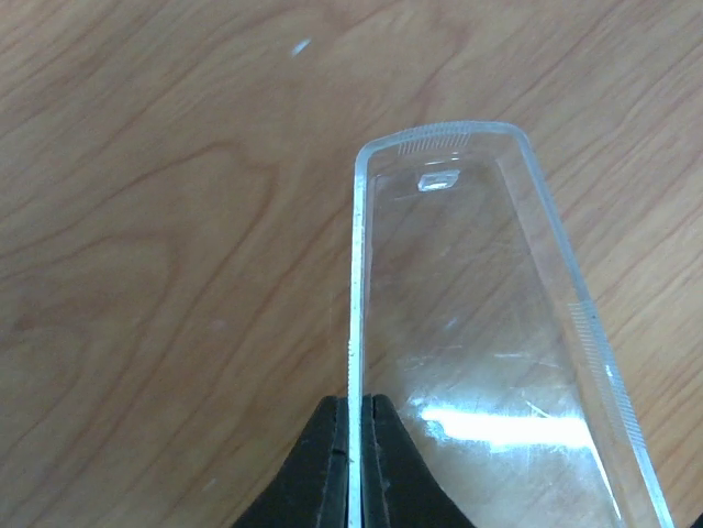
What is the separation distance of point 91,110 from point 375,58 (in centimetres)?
6.8

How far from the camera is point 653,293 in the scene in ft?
0.344

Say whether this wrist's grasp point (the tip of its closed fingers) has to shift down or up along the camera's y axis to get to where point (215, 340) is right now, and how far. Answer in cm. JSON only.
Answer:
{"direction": "up", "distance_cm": 1.8}

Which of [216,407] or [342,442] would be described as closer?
[342,442]

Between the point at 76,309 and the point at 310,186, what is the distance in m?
0.060

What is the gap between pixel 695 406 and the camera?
104mm

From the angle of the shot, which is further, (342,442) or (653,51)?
(653,51)

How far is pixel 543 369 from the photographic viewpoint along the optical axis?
0.335ft

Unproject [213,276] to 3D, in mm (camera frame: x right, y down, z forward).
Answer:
(-31, 3, 99)

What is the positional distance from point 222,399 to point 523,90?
10.3cm

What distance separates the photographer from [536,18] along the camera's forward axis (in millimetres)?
107

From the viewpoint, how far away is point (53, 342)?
0.095 meters

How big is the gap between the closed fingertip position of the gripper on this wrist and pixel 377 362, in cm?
1.4

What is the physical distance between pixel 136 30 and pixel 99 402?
0.087 meters

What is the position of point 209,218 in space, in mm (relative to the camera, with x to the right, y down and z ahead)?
(-32, -11, 99)

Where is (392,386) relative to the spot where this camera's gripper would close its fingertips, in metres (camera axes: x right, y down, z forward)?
(0.009, -0.007, 0.004)

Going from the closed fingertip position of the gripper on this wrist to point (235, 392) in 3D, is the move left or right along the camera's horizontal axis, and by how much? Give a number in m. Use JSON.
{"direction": "left", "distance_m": 0.027}

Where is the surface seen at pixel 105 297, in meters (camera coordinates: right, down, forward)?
(-0.055, 0.007, 0.097)

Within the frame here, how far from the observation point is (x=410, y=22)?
10.5cm

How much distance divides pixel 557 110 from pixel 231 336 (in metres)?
0.096

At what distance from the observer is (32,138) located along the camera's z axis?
0.098 m

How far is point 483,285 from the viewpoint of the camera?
102mm

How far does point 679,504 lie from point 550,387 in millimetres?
42

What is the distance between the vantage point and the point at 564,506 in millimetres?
100

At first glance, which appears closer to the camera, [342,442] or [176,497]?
[342,442]
